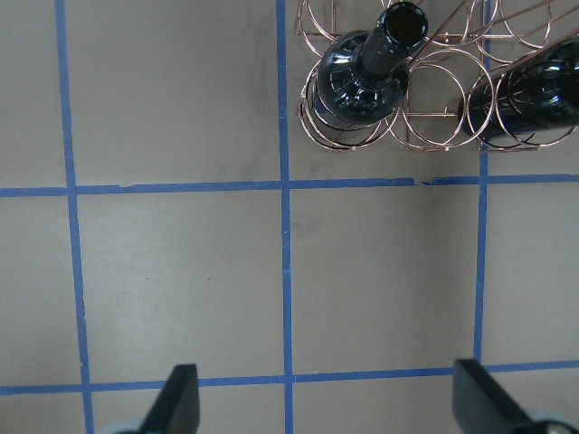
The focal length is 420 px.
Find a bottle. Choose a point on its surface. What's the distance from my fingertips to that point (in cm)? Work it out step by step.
Where the fingertips would meet: pixel (323, 371), depth ≈ 16.0 cm
Bottle: pixel (363, 71), depth ≈ 28.7 cm
Ahead = object depth - fingertip depth = 28.7 - 16.0 = 12.7 cm
Right of the fingertips ≈ 3.6 cm
Down from the fingertips ≈ -15.8 cm
Distance = sqrt(ahead^2 + right^2 + down^2) = sqrt(12.7^2 + 3.6^2 + (-15.8)^2) = 20.6 cm
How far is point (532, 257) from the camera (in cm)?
51.1
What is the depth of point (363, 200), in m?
0.493
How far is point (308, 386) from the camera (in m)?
0.516
